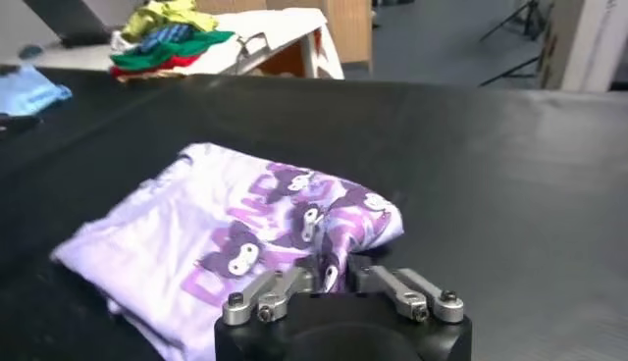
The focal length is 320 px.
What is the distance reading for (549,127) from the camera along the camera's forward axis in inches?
13.82

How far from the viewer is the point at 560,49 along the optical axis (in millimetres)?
1068

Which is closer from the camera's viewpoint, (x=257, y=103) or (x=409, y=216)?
(x=409, y=216)

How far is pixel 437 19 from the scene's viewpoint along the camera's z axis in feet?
11.393

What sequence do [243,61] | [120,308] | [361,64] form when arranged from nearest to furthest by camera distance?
[120,308]
[243,61]
[361,64]

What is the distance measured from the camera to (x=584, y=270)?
0.223 m

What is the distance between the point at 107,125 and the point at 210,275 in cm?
49.8

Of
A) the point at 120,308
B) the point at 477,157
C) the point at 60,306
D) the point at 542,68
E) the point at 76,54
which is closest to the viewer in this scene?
the point at 120,308

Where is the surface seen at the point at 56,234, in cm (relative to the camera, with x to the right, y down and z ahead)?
(-29.3, 5.5, 36.0)

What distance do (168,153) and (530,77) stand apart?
2.348 metres

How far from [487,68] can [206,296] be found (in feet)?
8.713

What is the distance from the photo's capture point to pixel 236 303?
0.149 m

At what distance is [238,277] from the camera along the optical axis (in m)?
0.239

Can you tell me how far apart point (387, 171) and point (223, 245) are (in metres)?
0.185

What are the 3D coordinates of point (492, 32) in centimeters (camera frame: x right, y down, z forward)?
(153.4, -132.9, 278.2)

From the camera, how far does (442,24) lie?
130.82 inches

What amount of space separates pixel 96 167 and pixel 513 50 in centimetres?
292.0

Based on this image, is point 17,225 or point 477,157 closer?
point 477,157

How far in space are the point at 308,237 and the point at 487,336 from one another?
0.135 m

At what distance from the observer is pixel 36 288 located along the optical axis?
299mm

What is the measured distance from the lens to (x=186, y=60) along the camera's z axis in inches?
30.10

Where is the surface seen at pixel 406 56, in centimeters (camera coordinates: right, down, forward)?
(78.9, -112.1, 278.9)

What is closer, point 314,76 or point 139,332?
point 139,332
